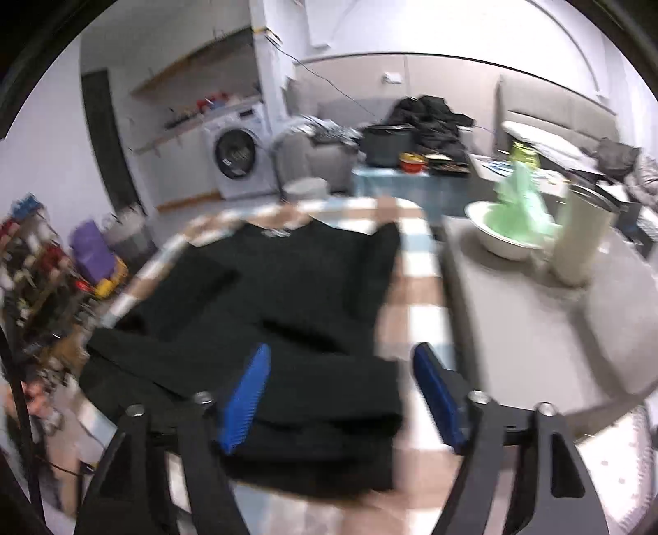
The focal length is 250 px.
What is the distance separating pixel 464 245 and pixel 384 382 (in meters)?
0.246

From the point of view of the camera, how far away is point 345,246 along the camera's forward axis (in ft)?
1.579

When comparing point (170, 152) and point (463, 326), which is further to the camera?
point (170, 152)

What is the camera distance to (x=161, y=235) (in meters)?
2.157

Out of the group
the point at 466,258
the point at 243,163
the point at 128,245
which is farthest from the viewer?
the point at 243,163

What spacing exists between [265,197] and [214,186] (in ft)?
2.475

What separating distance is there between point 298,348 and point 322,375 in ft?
0.188

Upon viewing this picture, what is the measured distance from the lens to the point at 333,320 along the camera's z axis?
33.8cm

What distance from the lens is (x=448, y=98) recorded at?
2.012 m

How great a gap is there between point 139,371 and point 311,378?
0.298 meters

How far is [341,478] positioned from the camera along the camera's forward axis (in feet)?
0.619

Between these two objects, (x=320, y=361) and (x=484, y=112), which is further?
(x=484, y=112)

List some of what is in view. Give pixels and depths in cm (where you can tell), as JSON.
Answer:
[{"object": "green bag", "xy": [514, 222], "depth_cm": 30.4}, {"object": "pale tumbler", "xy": [584, 239]}, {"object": "grey counter", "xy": [535, 329], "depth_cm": 22.4}]

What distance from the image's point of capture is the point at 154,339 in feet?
1.163

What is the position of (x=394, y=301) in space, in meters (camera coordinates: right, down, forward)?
(0.083, 0.027, 0.363)

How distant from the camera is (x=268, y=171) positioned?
2.185 metres

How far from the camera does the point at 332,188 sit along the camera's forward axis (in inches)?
76.60

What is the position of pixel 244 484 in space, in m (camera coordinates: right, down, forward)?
(-0.100, 0.214, 0.190)
